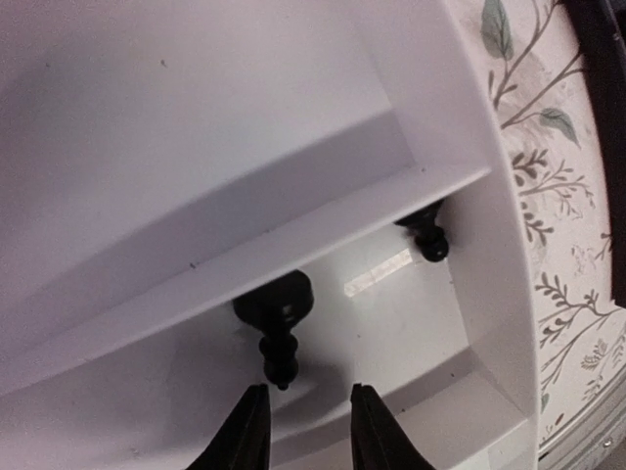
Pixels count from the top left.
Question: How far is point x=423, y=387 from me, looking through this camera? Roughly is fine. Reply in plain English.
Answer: Looking through the camera, point x=423, y=387 is about 11 centimetres away.

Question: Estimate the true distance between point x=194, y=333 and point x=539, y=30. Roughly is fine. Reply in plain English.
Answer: A string stretched from point x=194, y=333 to point x=539, y=30 would measure 16 centimetres.

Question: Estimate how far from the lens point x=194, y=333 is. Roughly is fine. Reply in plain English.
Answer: Point x=194, y=333 sits 9 centimetres from the camera.

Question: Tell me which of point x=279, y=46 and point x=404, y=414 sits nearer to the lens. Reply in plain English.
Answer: Measured from the camera, the closer of point x=279, y=46 and point x=404, y=414 is point x=279, y=46.

